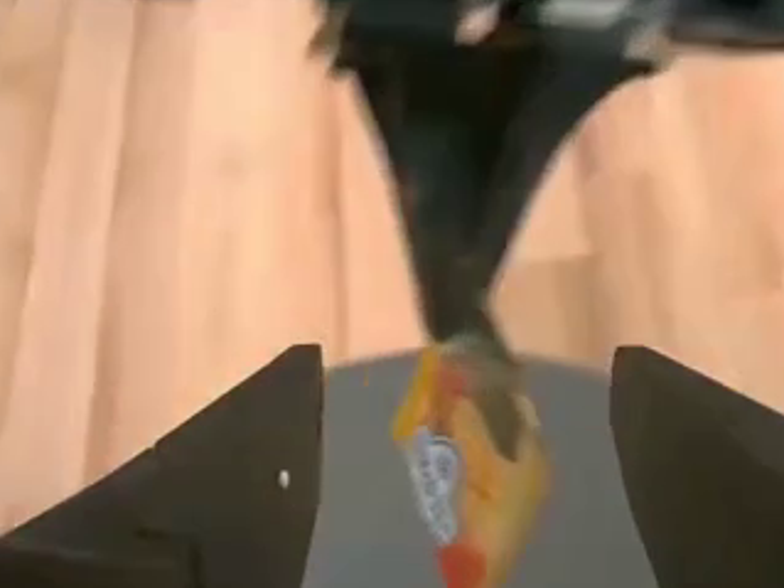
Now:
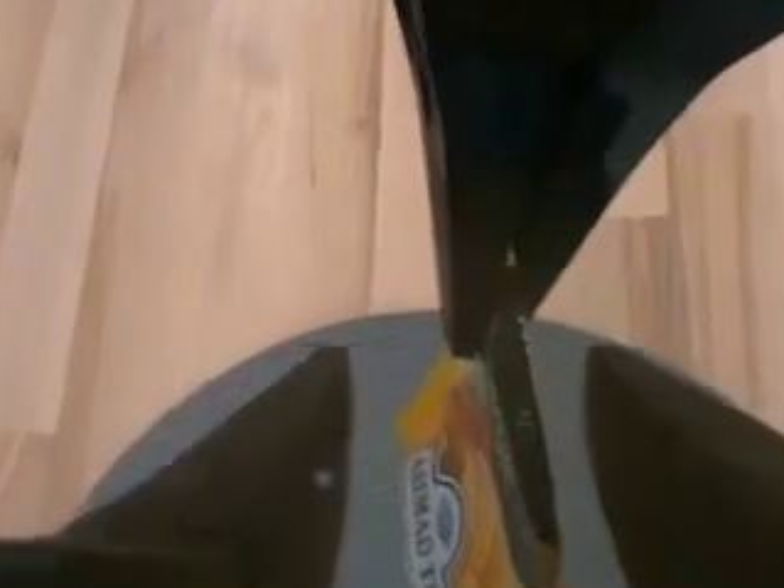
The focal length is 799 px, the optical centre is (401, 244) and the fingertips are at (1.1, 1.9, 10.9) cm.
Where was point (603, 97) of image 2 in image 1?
[509, 152]
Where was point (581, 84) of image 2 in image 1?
[495, 147]
